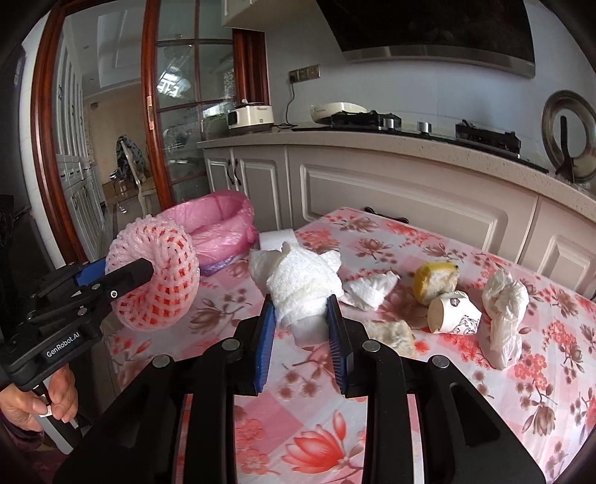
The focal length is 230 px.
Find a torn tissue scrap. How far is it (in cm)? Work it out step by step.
Pixel: (367, 289)
Opposite edges: (366, 276), (375, 310)
Size in pixels = √((375 - 366)² + (310 - 276)²) = 35 px
True size ≈ 4.4 cm
Depth = focal length × true size / size in pixels = 230 × 4.4 / 35 = 28.9 cm
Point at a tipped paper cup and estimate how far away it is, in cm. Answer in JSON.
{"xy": [453, 311], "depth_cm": 21.2}
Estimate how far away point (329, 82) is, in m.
1.054
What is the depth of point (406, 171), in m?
0.475
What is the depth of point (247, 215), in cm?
43.4
